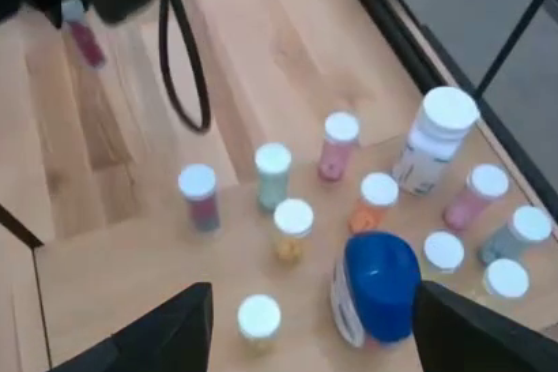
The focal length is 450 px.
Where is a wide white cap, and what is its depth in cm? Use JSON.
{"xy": [293, 211], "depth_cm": 30.1}
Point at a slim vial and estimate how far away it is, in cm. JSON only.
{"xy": [196, 180], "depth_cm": 31.0}
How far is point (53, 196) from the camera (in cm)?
42.1
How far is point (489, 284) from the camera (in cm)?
28.5
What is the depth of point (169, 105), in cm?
47.3
